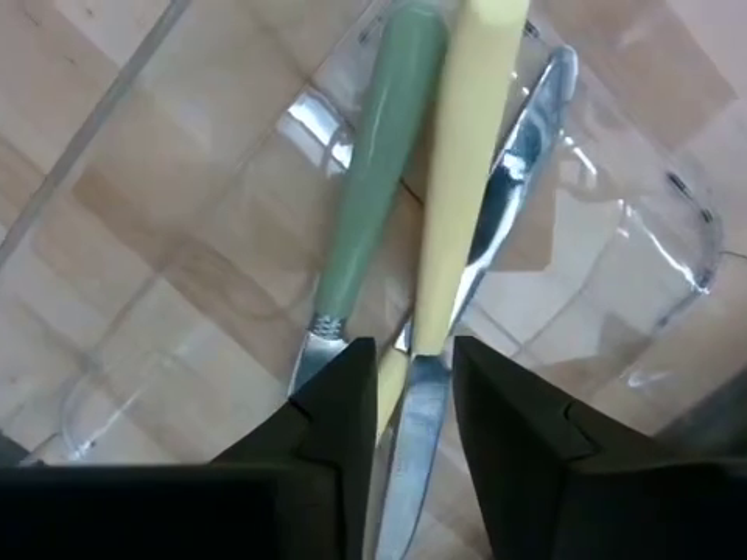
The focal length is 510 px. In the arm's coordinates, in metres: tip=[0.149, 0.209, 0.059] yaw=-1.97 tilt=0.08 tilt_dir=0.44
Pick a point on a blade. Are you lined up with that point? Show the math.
Blade: at (411, 361)
Going straight down, the gripper lands at: (422, 300)
Offset right in the picture ~ -0.002 m
Offset up in the picture ~ -0.023 m
Picture right, in the arm's axes = (cos(yaw), sin(yaw)) = (cos(-1.97), sin(-1.97)) = (-0.389, -0.921)
Picture up, in the arm's axes = (-sin(yaw), cos(yaw)) = (0.921, -0.389)
Move = offset right * picture right + offset up * picture up = -0.002 * (-0.389, -0.921) + (-0.023) * (0.921, -0.389) = (-0.020, 0.011) m
Target = tip + move = (0.149, 0.209) + (-0.020, 0.011) = (0.129, 0.220) m
Length of the move = sqrt((-0.020)**2 + 0.011**2) = 0.023 m
Lined up (within 0.02 m)? 0.023 >= 0.02, so no
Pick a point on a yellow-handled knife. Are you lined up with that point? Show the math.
Yellow-handled knife: at (469, 156)
Going straight down, the gripper lands at: (422, 300)
Offset right in the picture ~ 0.010 m
Offset up in the picture ~ 0.040 m
Picture right, in the arm's axes = (cos(yaw), sin(yaw)) = (cos(-1.97), sin(-1.97)) = (-0.389, -0.921)
Picture up, in the arm's axes = (-sin(yaw), cos(yaw)) = (0.921, -0.389)
Move = offset right * picture right + offset up * picture up = 0.010 * (-0.389, -0.921) + 0.040 * (0.921, -0.389) = (0.033, -0.025) m
Target = tip + move = (0.149, 0.209) + (0.033, -0.025) = (0.182, 0.184) m
Length of the move = sqrt(0.033**2 + (-0.025)**2) = 0.041 m
Lined up (within 0.02 m)? 0.041 >= 0.02, so no
